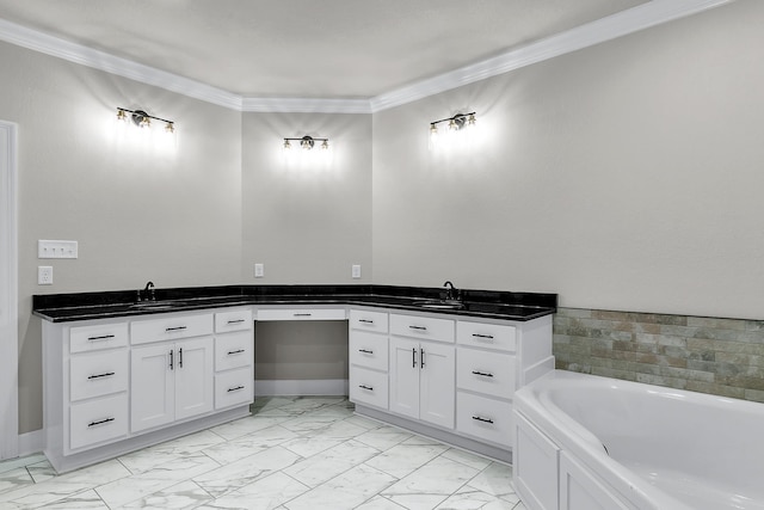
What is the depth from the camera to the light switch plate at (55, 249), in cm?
294.9
